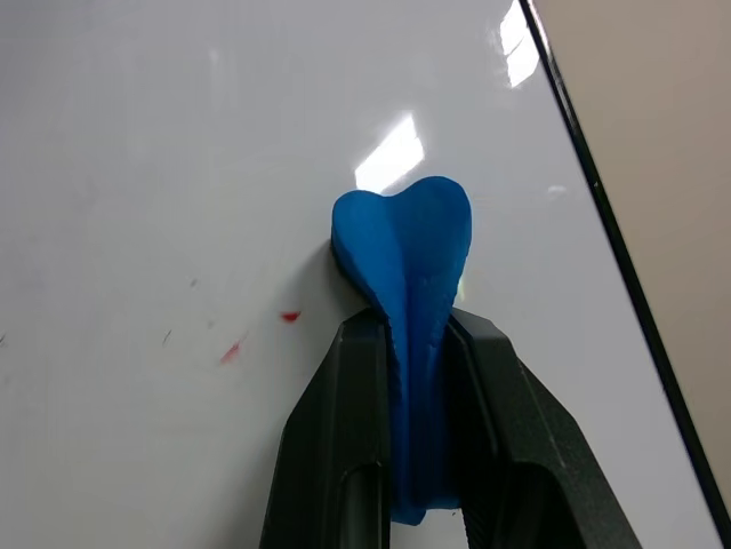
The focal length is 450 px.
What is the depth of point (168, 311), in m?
0.097
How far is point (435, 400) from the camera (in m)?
0.079
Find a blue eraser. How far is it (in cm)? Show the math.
Location: (402, 245)
Edge pixels: (395, 196), (451, 508)
Size in the image = √((451 - 395)² + (508 - 196)²) = 317 px
True size ≈ 6.7 cm
Depth = focal length · true size / size in the image = 450 · 6.7 / 317 = 9.5 cm
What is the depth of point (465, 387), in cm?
7.1
